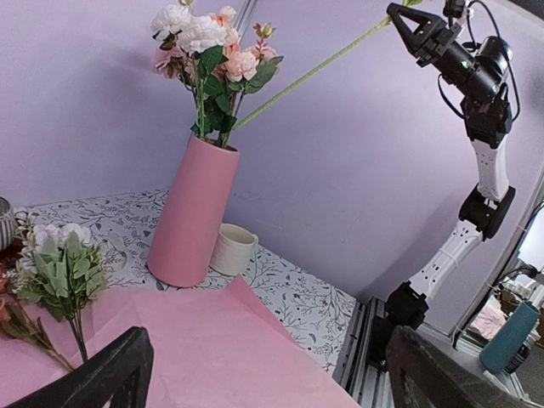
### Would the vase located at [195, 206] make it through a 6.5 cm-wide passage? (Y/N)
N

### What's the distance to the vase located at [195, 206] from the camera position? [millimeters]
468

